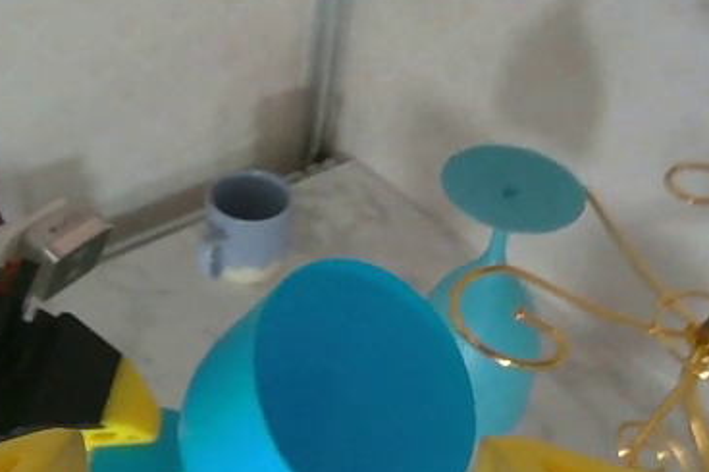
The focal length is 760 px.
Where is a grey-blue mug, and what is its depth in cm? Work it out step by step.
Location: (247, 241)
Edge pixels: (240, 282), (256, 170)
Apparent size = √((256 - 240)² + (282 - 170)²) = 113 px
Actual size ≈ 12.0 cm
Depth = focal length × actual size / apparent size = 760 × 12.0 / 113 = 80.7 cm
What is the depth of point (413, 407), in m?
0.25
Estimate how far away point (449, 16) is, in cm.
81.1
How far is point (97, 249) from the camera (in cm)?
40.1
